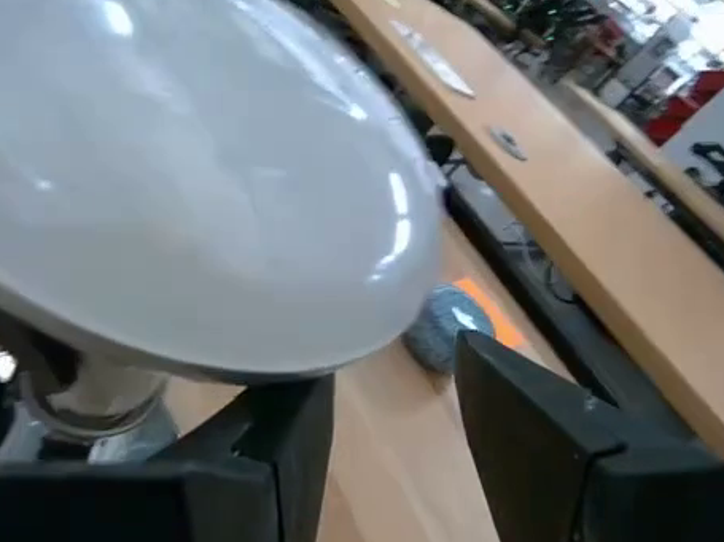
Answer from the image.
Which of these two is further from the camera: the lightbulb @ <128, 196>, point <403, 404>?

point <403, 404>

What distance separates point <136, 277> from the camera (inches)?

2.7 in

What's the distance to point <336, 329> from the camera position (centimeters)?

8.4 cm

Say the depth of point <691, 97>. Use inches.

152.8 in

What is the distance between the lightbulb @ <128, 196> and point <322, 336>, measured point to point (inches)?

1.4 in

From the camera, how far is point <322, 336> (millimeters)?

82 mm

